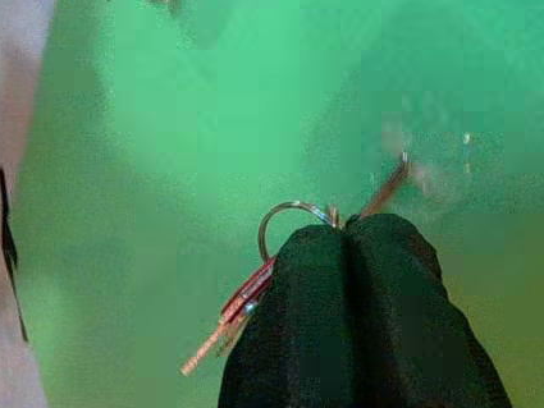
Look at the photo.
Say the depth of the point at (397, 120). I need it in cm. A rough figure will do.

It's about 11 cm away.

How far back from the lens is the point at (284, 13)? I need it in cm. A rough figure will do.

Maybe 13 cm.

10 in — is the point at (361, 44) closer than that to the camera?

yes

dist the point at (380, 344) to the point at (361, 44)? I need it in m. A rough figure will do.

Roughly 0.08 m.

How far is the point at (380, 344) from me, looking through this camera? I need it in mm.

That's 64 mm.

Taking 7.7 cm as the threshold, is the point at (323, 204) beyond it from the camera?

yes

